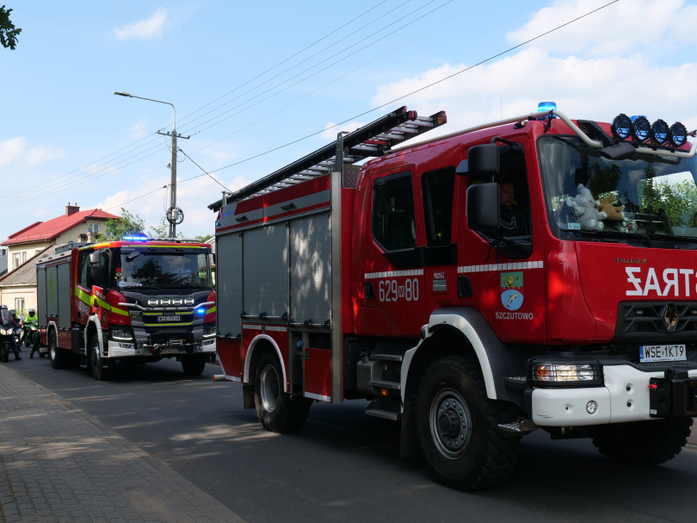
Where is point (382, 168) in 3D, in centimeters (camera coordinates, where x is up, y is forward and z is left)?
(93, 740, -34)

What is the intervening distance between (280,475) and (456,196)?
3.08 metres

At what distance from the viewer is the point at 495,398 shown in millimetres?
5481

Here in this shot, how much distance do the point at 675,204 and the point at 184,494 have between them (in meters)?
4.70

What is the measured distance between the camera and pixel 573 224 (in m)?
5.44

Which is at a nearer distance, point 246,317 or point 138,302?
point 246,317

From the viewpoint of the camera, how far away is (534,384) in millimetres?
5277

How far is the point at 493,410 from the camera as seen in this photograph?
5.62 metres

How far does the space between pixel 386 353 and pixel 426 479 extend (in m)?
1.28

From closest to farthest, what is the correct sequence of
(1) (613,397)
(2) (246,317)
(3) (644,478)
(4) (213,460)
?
(1) (613,397), (3) (644,478), (4) (213,460), (2) (246,317)

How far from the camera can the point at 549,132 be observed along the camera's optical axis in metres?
5.67

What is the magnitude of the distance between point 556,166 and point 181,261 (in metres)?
11.5

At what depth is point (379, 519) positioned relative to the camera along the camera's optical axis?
5412 mm

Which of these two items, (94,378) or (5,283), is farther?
(5,283)

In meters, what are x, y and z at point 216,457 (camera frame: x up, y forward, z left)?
(-2.08, 7.76, 1.41)

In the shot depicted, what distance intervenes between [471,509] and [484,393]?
2.93 ft

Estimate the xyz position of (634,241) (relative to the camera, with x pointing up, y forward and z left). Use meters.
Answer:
(0.15, 5.57, -2.18)

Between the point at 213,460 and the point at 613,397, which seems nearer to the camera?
the point at 613,397

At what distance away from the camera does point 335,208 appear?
764cm

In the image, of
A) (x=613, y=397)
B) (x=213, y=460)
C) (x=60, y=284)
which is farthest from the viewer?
(x=60, y=284)

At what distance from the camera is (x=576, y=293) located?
5.22 metres

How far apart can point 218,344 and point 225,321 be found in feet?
1.26

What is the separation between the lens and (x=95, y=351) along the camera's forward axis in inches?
637
